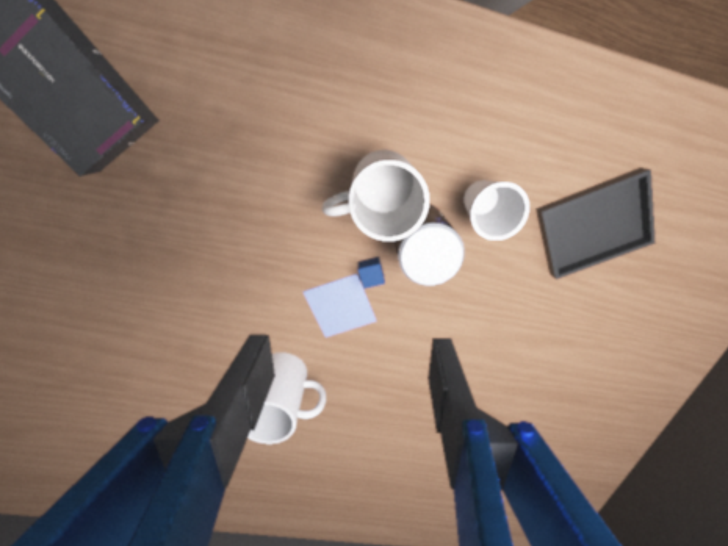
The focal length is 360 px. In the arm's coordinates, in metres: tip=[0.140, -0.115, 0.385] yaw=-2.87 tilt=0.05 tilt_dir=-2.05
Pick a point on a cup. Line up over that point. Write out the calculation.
Cup: pixel (497, 208)
Spot straight below the gripper: (361, 191)
Offset right in the picture ≈ 0.178 m
Offset up in the picture ≈ -0.016 m
Picture right, in the arm's axes = (cos(yaw), sin(yaw)) = (cos(-2.87), sin(-2.87)) = (-0.963, -0.268)
Picture up, in the arm's axes = (-sin(yaw), cos(yaw)) = (0.268, -0.963)
Move = offset right × picture right + offset up × picture up = 0.178 × (-0.963, -0.268) + (-0.016) × (0.268, -0.963) = (-0.176, -0.032) m
New position = tip + move = (0.140, -0.115) + (-0.176, -0.032) = (-0.036, -0.147) m
Distance to move = √((-0.176)² + (-0.032)²) = 0.179 m
Lined up to begin with (within 0.02 m)? 0.179 ≥ 0.02, so no
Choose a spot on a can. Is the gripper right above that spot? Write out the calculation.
Can: pixel (431, 251)
Spot straight below the gripper: (361, 191)
Offset right in the picture ≈ 0.078 m
Offset up in the picture ≈ -0.041 m
Picture right, in the arm's axes = (cos(yaw), sin(yaw)) = (cos(-2.87), sin(-2.87)) = (-0.963, -0.268)
Picture up, in the arm's axes = (-sin(yaw), cos(yaw)) = (0.268, -0.963)
Move = offset right × picture right + offset up × picture up = 0.078 × (-0.963, -0.268) + (-0.041) × (0.268, -0.963) = (-0.086, 0.019) m
New position = tip + move = (0.140, -0.115) + (-0.086, 0.019) = (0.054, -0.096) m
Distance to move = √((-0.086)² + 0.019²) = 0.088 m
Lined up (within 0.02 m)? 0.088 ≥ 0.02, so no
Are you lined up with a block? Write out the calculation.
Block: pixel (371, 273)
Spot straight below the gripper: (361, 191)
Offset right in the picture ≈ 0.015 m
Offset up in the picture ≈ -0.104 m
Picture right, in the arm's axes = (cos(yaw), sin(yaw)) = (cos(-2.87), sin(-2.87)) = (-0.963, -0.268)
Picture up, in the arm's axes = (-sin(yaw), cos(yaw)) = (0.268, -0.963)
Move = offset right × picture right + offset up × picture up = 0.015 × (-0.963, -0.268) + (-0.104) × (0.268, -0.963) = (-0.042, 0.096) m
New position = tip + move = (0.140, -0.115) + (-0.042, 0.096) = (0.098, -0.019) m
Distance to move = √((-0.042)² + 0.096²) = 0.105 m
Lined up (within 0.02 m)? 0.105 ≥ 0.02, so no
